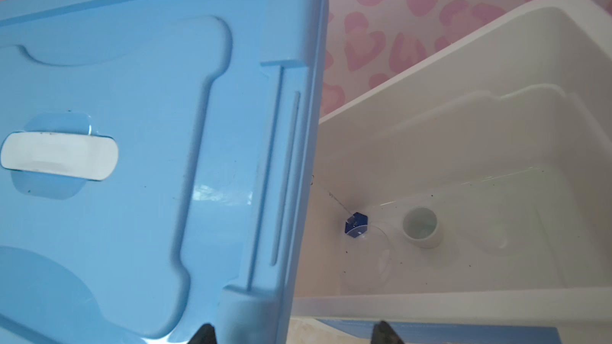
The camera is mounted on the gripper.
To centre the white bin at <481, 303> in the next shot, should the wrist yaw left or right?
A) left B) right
B
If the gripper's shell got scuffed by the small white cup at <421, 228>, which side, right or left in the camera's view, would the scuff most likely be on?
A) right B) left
A
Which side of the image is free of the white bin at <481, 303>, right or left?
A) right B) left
B
